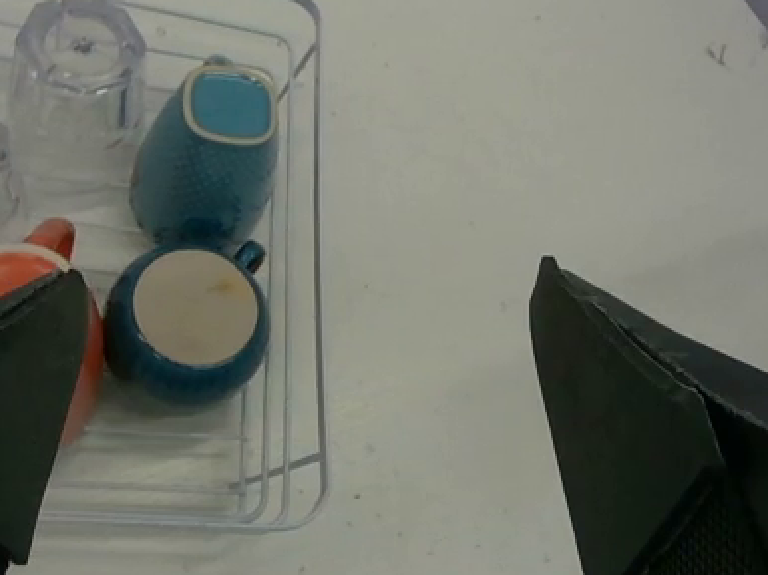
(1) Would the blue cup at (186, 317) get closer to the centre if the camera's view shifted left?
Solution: Yes
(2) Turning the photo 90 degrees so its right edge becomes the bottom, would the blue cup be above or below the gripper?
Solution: Above
